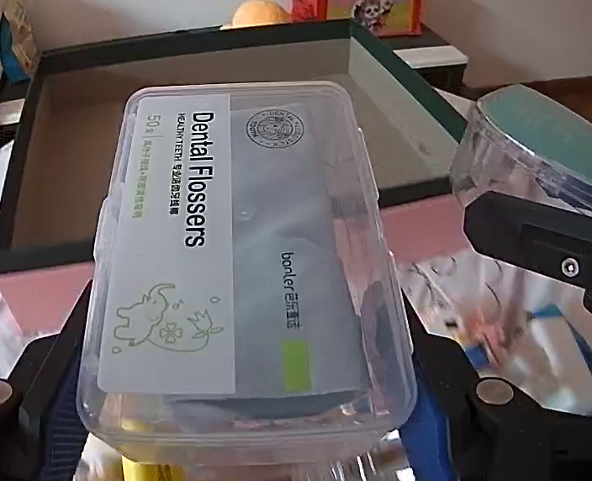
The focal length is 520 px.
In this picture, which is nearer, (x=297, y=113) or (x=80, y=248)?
(x=297, y=113)

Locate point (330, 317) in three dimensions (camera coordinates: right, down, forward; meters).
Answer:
(0.007, 0.015, 0.103)

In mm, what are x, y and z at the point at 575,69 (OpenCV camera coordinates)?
(1239, -683, 1932)

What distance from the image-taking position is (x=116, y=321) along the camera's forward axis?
9.6 cm

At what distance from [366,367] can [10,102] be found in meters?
1.168

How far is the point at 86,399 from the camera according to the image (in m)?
0.088

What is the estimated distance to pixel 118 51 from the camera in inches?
15.07

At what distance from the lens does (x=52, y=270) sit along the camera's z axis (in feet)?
0.741

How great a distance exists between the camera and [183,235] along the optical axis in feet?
0.357

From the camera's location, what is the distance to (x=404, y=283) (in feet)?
0.957

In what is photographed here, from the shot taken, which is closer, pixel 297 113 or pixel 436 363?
pixel 436 363

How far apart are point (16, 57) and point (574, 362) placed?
4.059ft

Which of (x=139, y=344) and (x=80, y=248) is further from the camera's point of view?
(x=80, y=248)

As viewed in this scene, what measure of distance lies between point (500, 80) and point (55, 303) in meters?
1.939

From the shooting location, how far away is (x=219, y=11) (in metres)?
1.323

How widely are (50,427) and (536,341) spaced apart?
210 millimetres

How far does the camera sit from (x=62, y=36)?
1.216 meters
